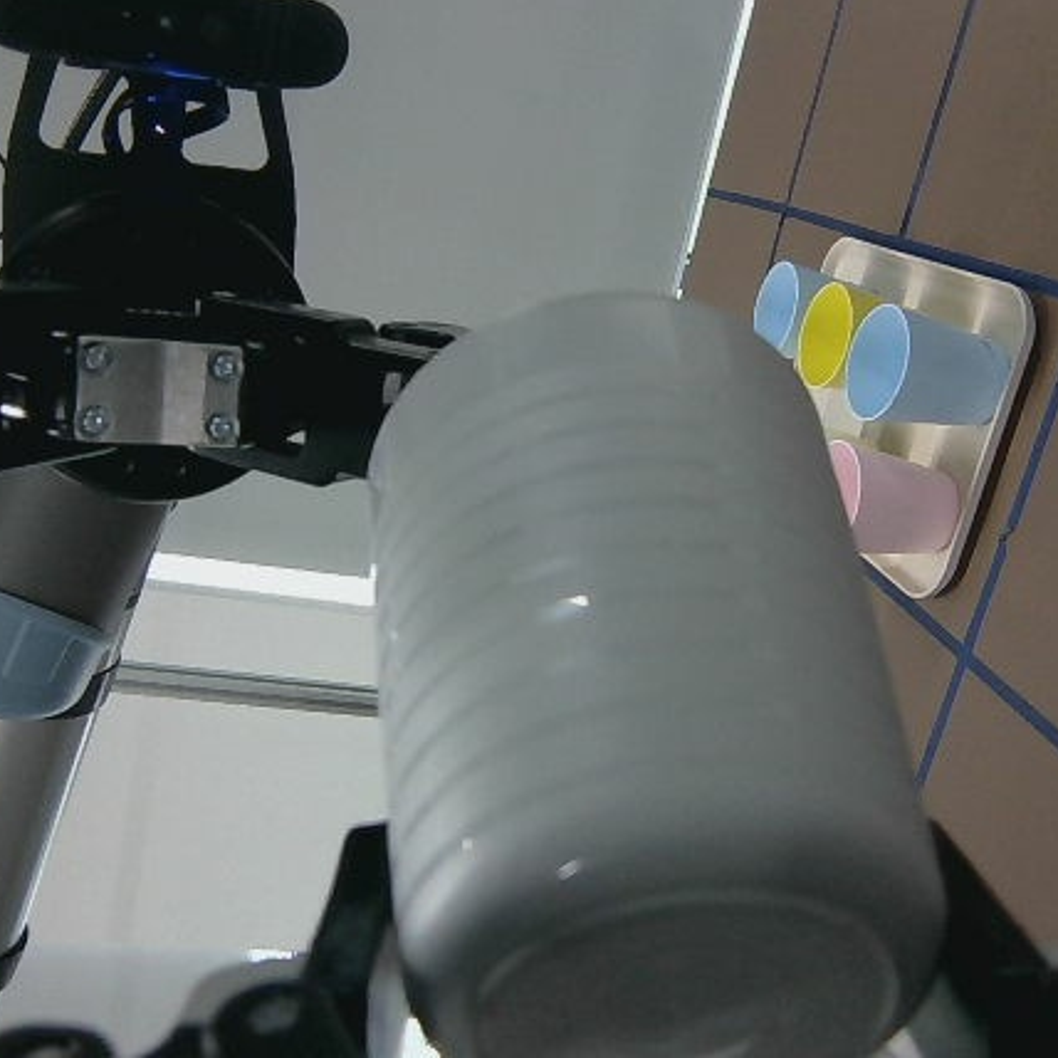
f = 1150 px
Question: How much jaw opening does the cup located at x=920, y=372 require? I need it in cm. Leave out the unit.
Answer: 6.4

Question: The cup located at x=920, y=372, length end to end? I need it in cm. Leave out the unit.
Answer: 10.1

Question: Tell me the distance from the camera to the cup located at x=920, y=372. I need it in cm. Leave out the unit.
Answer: 71.5

